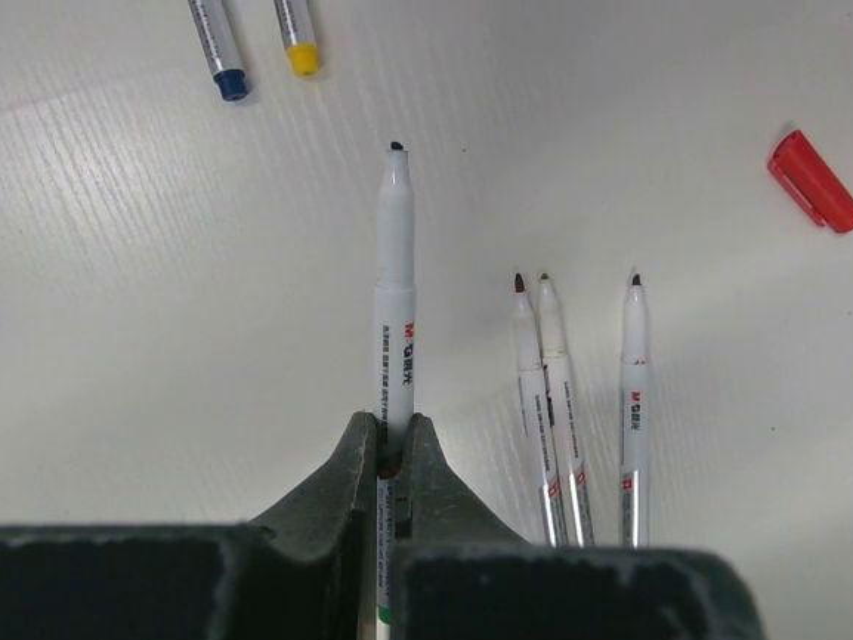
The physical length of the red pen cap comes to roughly 4.2 centimeters.
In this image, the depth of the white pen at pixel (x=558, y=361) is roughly 21.8 centimeters.
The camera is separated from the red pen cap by 20.5 centimeters.
